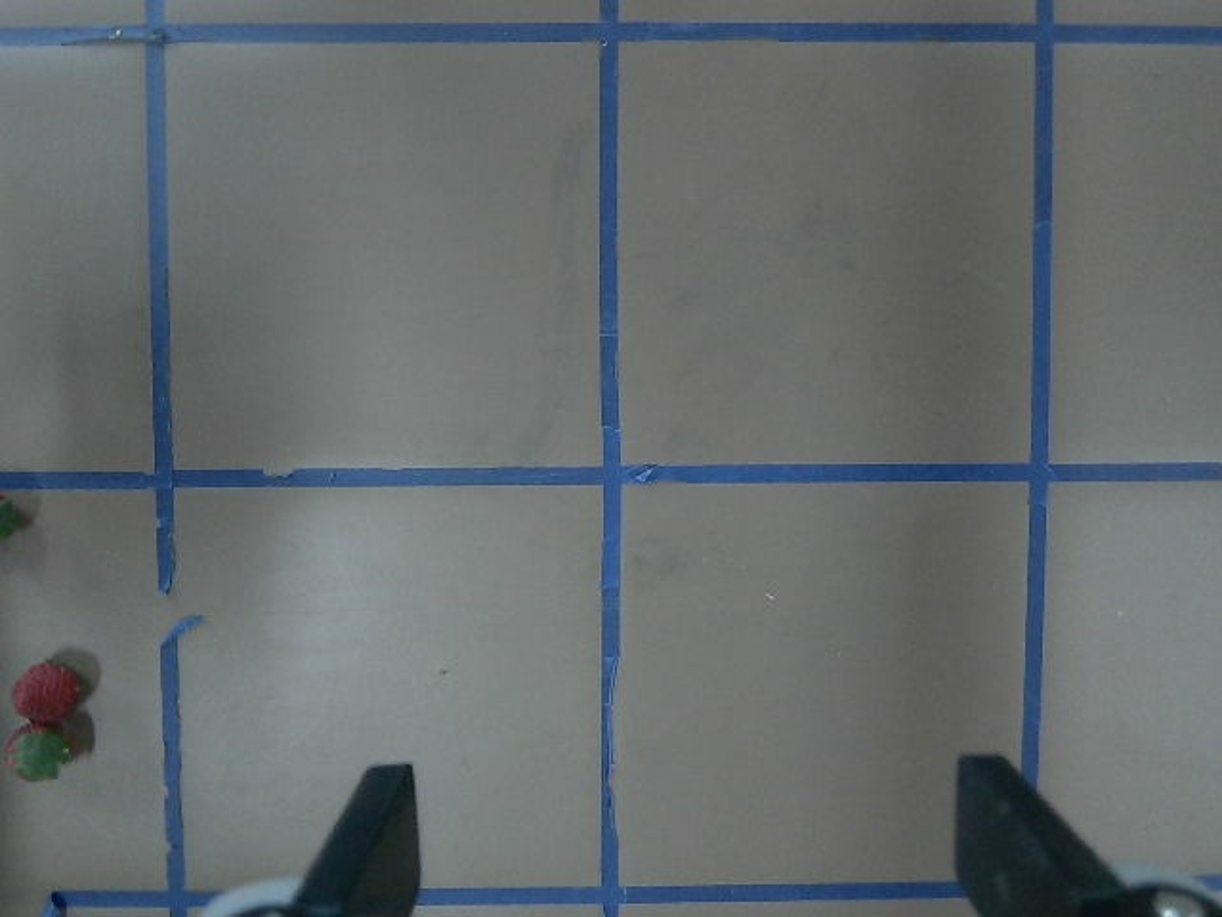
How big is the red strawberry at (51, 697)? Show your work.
Actual size ~ 3.1 cm
Edge pixels: (26, 672), (68, 714)
Apparent size = sqrt((68 - 26)**2 + (714 - 672)**2) = 59 px
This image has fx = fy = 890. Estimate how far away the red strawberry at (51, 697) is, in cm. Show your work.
Depth = focal length * actual size / apparent size = 890 * 3.1 / 59 = 46.8 cm
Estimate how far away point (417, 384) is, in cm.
48.3
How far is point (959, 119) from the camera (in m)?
0.480
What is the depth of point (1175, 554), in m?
0.492
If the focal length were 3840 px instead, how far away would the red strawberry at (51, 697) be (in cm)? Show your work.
Depth = focal length * actual size / apparent size = 3840 * 3.1 / 59 = 201.8 cm
